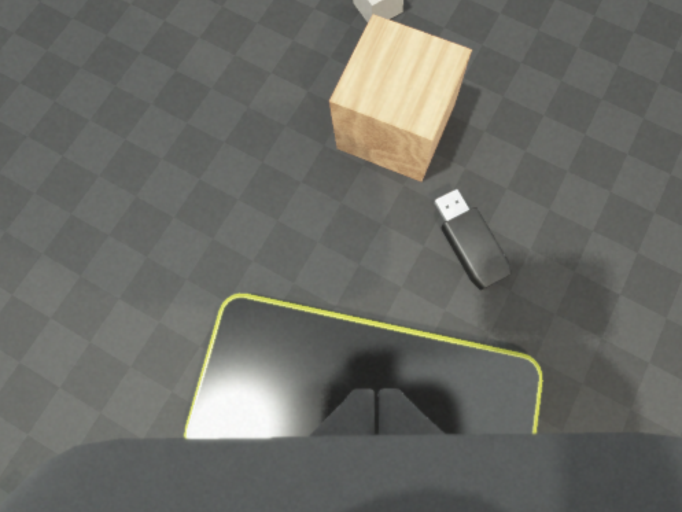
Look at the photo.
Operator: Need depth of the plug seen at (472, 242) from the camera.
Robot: 21.7 centimetres
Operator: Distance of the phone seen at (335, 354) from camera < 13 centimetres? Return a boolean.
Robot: false
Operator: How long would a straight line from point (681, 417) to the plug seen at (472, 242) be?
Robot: 11.9 centimetres
